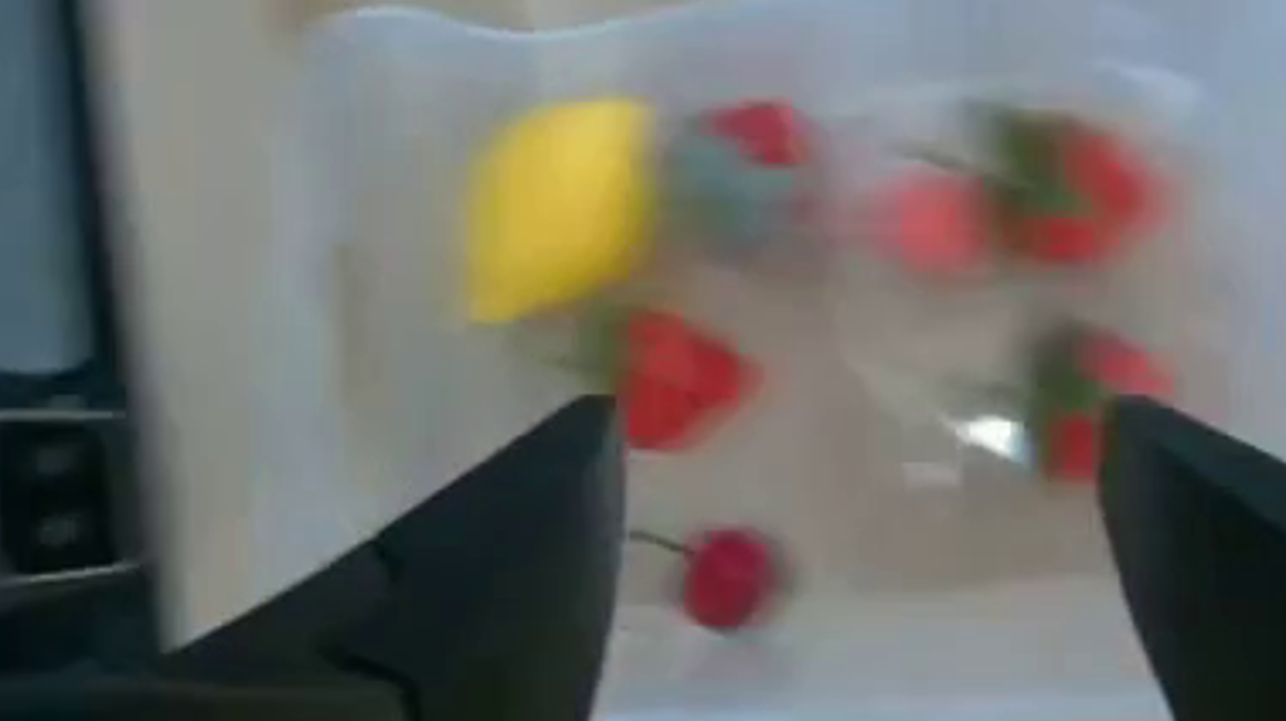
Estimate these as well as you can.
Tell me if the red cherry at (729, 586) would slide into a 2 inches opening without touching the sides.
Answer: Yes
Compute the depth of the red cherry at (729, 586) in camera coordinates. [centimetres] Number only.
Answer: 25.6
